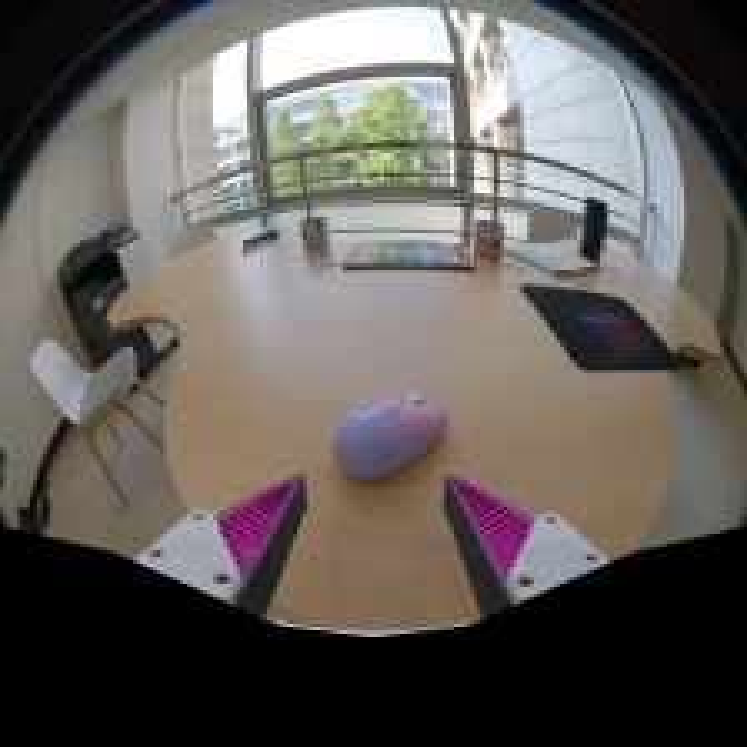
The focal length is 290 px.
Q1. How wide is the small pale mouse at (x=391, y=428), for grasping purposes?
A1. 5.9 centimeters

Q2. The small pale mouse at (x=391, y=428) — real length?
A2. 8.9 centimeters

